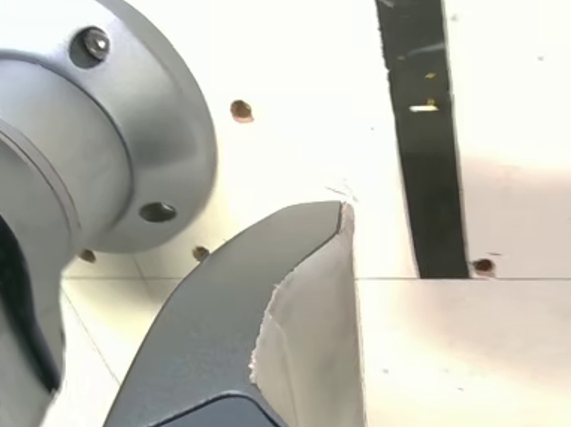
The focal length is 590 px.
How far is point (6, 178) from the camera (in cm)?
14.8
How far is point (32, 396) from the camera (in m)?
0.163
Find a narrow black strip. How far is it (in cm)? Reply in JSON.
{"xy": [413, 82], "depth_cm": 18.2}
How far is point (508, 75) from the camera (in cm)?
17.4
